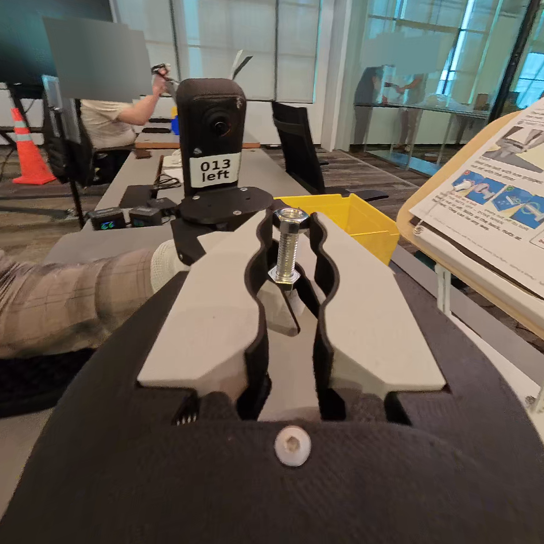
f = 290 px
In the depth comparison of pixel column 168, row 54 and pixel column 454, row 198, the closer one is pixel column 454, row 198.
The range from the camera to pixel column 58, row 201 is 2.78 m.
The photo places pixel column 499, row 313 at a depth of 1.52 m.
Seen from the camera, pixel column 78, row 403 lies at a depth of 0.07 m.
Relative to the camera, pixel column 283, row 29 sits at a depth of 4.31 m.
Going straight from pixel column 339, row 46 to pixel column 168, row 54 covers 2.65 m.
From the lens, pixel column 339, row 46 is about 4.32 m away.
